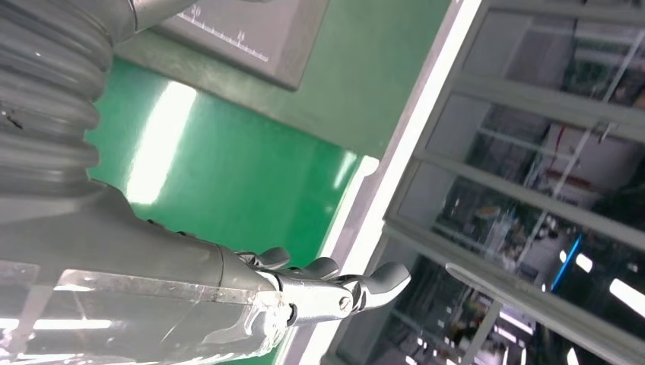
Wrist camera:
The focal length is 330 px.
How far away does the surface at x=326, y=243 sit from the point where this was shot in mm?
737 millimeters
